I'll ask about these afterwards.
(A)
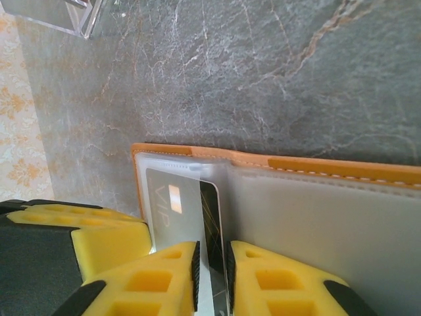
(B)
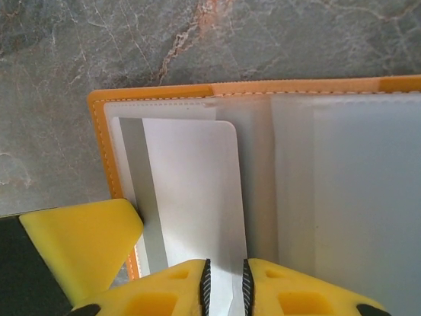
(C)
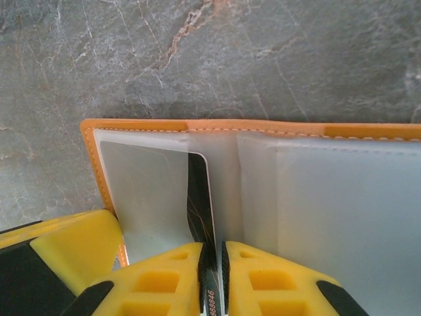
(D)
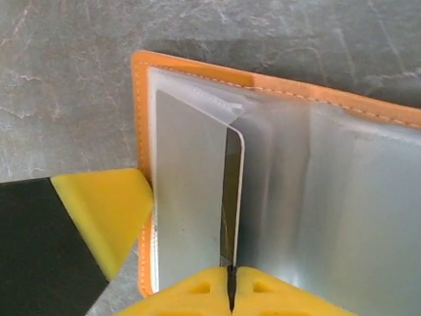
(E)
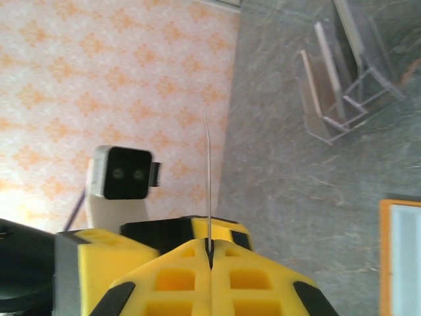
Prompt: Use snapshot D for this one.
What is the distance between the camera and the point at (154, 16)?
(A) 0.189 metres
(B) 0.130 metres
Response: B

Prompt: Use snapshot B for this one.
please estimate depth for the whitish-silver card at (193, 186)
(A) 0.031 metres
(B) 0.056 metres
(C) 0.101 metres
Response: C

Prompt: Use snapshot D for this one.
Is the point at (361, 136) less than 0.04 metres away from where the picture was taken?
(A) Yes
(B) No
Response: B

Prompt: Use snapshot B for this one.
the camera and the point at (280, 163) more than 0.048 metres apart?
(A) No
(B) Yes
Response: B

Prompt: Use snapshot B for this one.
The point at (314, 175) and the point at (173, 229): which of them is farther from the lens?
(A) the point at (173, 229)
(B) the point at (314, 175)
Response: A

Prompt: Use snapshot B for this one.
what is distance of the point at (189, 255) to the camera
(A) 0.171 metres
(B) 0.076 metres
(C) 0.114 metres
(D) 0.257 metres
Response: C

